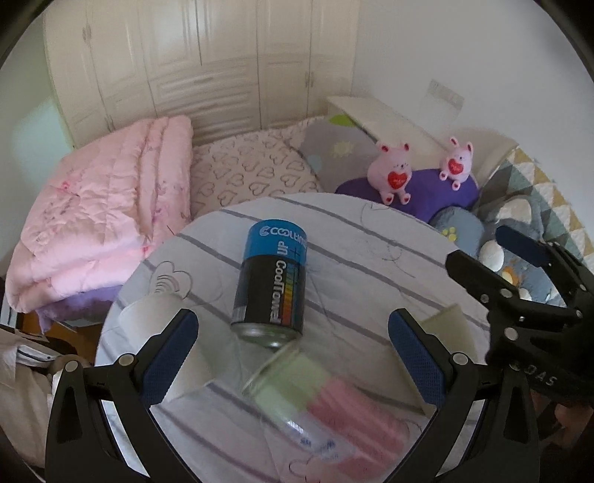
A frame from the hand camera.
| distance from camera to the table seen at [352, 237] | 29.0 centimetres |
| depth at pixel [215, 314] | 22.5 centimetres |
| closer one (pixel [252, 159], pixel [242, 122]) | Pixel [252, 159] |
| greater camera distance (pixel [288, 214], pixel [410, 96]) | Pixel [410, 96] |
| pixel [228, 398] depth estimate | 17.6 centimetres |
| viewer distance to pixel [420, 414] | 15.9 centimetres |
